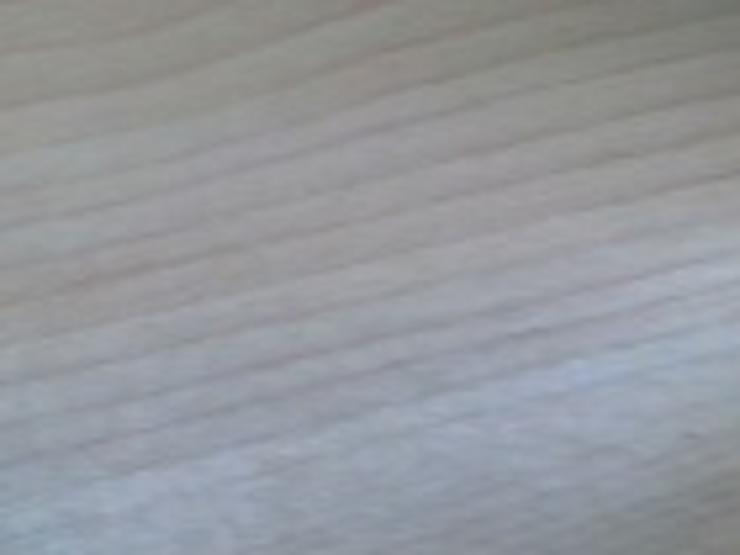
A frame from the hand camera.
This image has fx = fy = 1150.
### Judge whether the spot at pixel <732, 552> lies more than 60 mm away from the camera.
yes

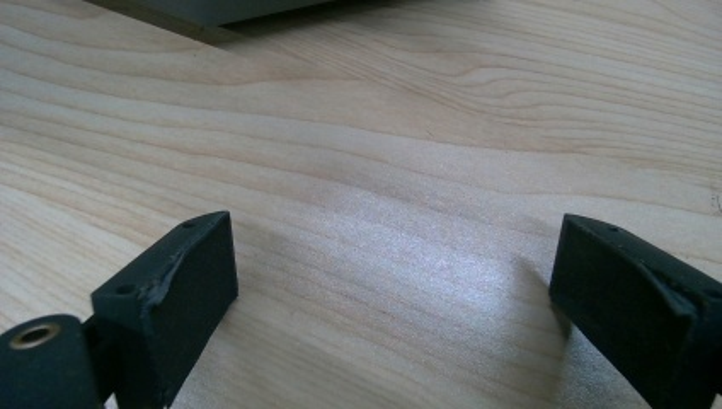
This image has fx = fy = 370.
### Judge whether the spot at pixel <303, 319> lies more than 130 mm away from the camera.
no

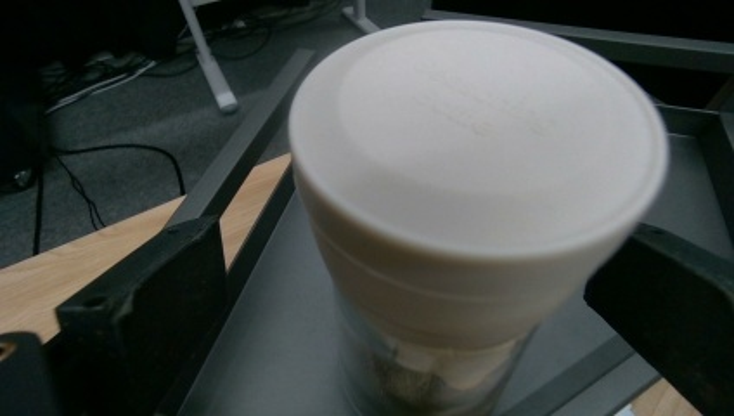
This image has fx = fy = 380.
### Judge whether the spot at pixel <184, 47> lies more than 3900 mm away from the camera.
no

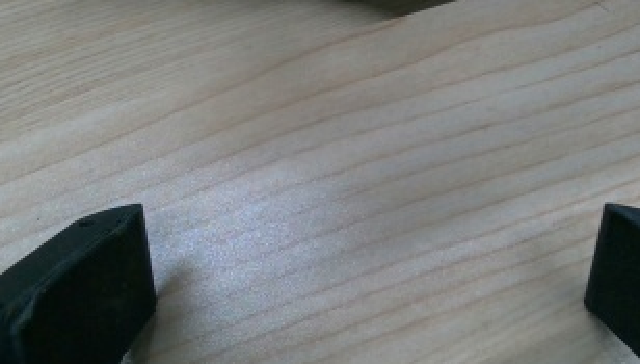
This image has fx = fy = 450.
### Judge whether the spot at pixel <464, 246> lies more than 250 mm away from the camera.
no

